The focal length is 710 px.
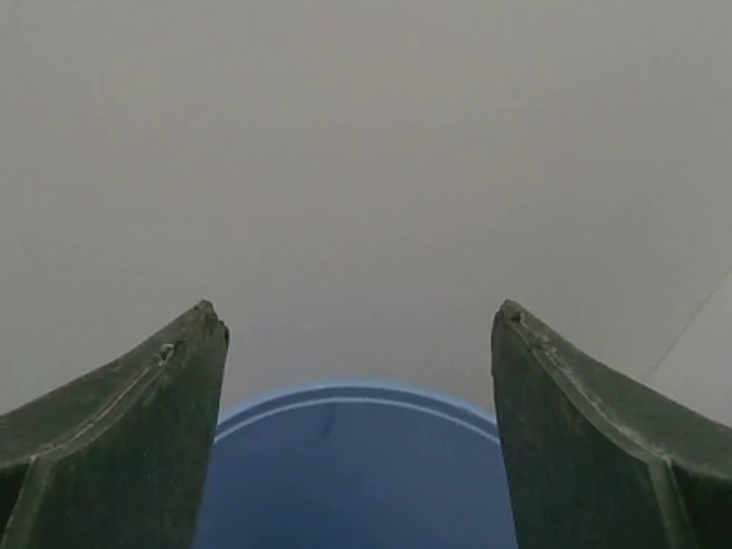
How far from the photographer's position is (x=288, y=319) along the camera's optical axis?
436mm

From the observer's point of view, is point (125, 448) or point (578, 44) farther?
point (578, 44)

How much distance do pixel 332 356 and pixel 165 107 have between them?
20.6cm

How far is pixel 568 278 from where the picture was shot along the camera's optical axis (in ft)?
1.578

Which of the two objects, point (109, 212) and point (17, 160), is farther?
point (109, 212)

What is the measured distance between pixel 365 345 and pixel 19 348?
0.675 ft

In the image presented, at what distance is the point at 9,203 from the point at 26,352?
0.100 m

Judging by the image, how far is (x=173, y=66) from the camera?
31.2cm

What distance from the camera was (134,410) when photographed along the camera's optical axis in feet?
0.298

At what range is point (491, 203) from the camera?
420 millimetres

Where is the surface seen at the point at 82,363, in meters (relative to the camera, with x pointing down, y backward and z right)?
(0.051, -0.412, -0.164)

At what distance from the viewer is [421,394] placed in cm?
37.9

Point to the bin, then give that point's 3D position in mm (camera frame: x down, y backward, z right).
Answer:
[354,395], at (62, -374, -6)

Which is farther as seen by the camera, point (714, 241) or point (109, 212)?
point (714, 241)

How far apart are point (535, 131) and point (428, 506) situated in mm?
219

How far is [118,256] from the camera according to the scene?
371mm

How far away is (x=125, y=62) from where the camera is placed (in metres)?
0.305

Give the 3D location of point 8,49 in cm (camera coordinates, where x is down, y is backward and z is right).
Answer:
(-9.4, -28.8, -15.0)
